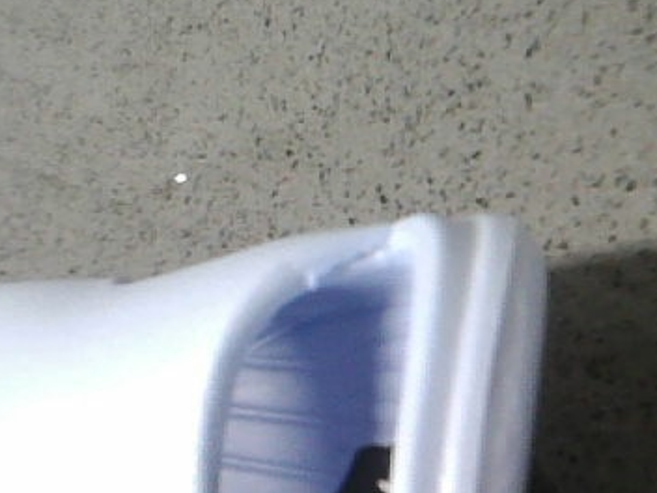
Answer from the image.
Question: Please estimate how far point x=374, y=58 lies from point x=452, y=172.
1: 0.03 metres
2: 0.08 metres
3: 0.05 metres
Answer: 3: 0.05 metres

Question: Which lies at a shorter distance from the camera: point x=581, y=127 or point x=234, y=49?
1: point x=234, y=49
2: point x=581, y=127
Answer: 2: point x=581, y=127

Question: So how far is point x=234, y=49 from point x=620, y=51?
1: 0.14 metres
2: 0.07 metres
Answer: 1: 0.14 metres

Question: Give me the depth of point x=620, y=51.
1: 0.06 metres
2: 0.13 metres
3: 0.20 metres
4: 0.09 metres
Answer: 3: 0.20 metres

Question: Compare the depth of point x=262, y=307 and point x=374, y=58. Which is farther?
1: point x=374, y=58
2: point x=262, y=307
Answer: 1: point x=374, y=58

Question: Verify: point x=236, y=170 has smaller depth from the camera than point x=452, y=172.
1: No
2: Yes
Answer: 1: No

